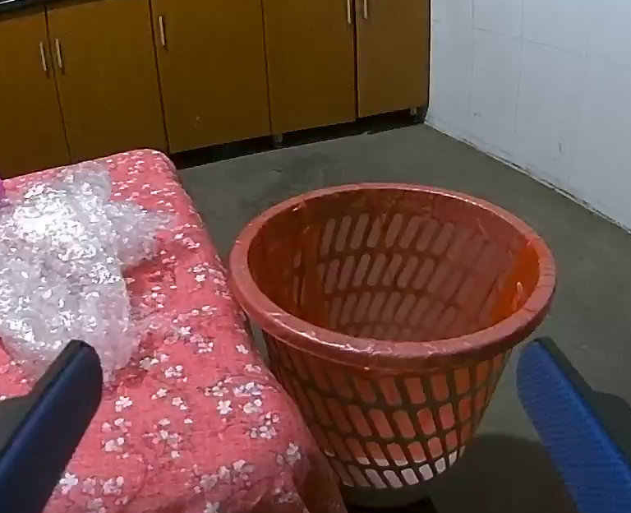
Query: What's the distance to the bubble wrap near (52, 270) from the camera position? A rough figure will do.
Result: Close to 314 millimeters.
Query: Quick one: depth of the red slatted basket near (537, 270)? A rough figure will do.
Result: Maybe 384 millimeters.
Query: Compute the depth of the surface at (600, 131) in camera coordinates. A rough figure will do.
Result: 1333 millimeters or so.
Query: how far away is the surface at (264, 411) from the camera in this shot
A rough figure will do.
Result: 281 millimeters.
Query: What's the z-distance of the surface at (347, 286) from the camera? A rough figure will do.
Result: Approximately 574 millimeters.
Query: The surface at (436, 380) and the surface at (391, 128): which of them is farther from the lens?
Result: It's the surface at (391, 128).
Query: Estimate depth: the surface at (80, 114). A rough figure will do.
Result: Roughly 1625 millimeters.
